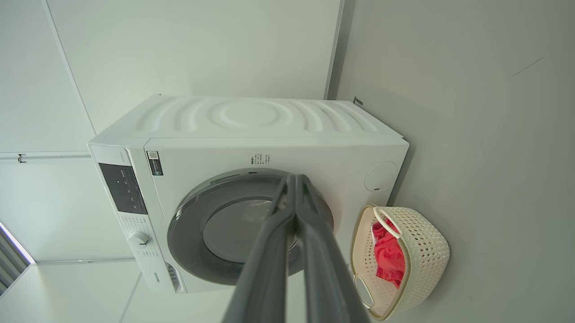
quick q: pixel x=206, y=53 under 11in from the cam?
No
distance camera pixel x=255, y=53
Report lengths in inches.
Approximately 29.5in
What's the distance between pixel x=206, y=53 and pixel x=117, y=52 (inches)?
Approximately 11.2in
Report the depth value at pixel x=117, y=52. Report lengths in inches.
Approximately 27.2in
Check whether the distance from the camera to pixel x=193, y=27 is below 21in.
No
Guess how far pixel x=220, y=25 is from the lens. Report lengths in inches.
Approximately 27.4in
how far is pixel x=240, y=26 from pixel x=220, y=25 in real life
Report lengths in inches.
Approximately 2.5in
